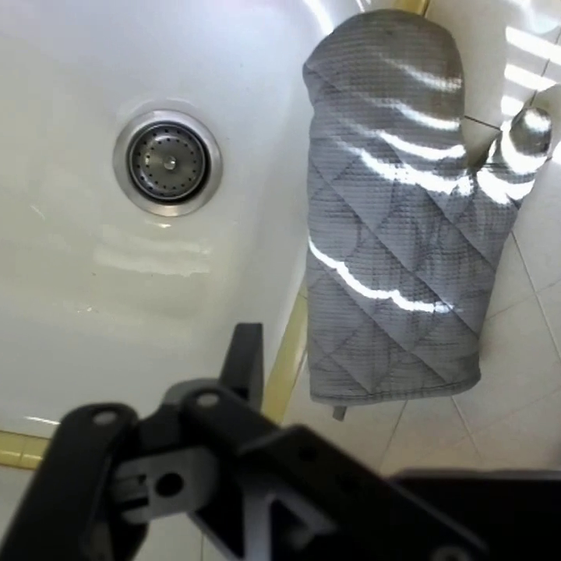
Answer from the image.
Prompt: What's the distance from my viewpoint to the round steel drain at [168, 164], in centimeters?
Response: 61.6

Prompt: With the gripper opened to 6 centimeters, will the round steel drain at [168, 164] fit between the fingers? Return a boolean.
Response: false

